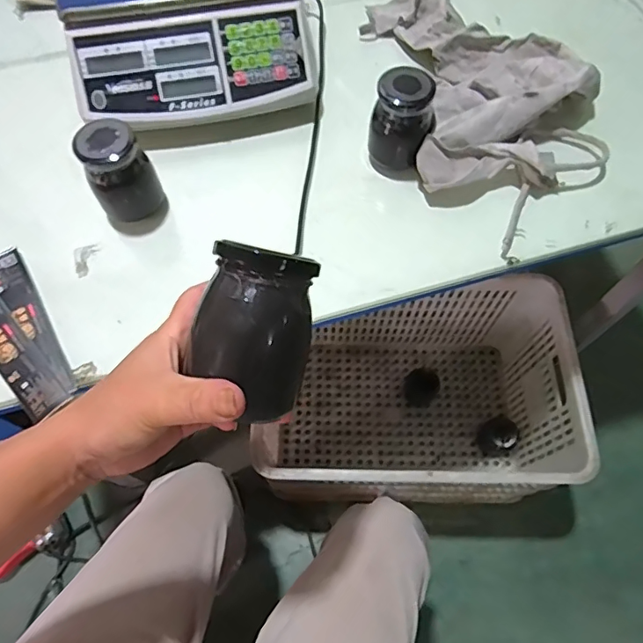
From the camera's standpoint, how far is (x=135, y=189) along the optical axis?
0.534 metres

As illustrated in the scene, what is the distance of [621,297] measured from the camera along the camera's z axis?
2.860 ft

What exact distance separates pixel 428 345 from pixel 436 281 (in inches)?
24.70

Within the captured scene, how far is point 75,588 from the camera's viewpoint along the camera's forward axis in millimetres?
488

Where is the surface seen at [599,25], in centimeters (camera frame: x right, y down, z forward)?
(38.7, -41.2, 70.3)

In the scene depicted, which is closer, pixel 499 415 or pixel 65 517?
pixel 65 517

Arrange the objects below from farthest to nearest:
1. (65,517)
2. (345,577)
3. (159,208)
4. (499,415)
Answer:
(499,415), (65,517), (159,208), (345,577)

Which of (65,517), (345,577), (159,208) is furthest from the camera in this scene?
(65,517)

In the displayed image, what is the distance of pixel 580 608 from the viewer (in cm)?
93.6

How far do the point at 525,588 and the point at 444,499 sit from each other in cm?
21.1

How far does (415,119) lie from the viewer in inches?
21.13

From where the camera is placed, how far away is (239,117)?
1.954 ft

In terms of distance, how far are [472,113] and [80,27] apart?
0.444m

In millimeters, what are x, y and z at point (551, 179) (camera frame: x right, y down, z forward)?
(257, -158, 565)

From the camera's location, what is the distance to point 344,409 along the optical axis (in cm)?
108.3

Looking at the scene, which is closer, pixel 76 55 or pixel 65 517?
pixel 76 55

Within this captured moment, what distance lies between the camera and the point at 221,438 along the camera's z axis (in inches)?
42.01

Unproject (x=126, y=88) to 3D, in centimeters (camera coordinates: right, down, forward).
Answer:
(-21.9, -26.1, 56.6)

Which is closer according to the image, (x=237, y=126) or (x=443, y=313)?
(x=237, y=126)

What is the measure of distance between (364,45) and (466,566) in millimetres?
919

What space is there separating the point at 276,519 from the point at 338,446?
187mm

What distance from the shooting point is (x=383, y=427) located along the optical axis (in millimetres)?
1069

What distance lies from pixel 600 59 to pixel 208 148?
53.4 centimetres
